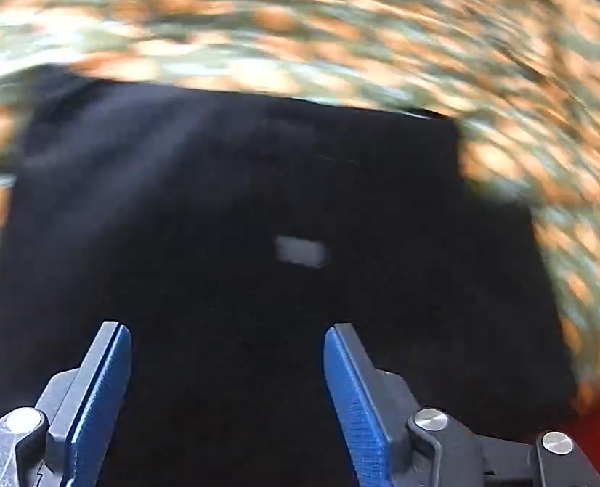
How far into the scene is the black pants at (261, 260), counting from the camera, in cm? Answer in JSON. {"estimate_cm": 23.9}
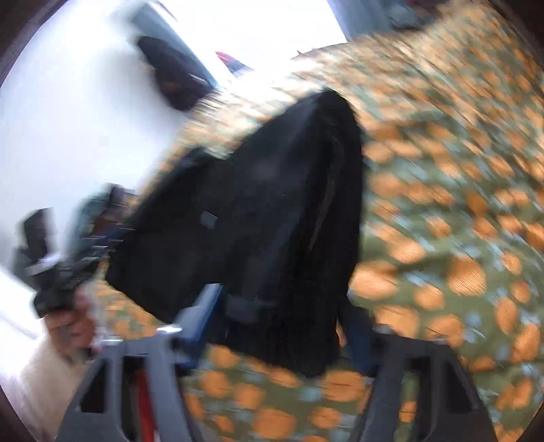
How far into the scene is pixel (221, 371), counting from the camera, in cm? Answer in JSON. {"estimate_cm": 22.7}
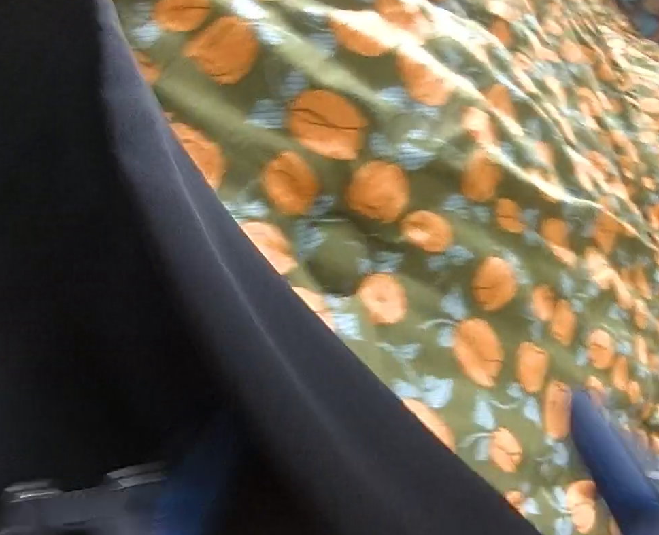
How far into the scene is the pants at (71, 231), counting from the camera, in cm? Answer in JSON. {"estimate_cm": 11.7}
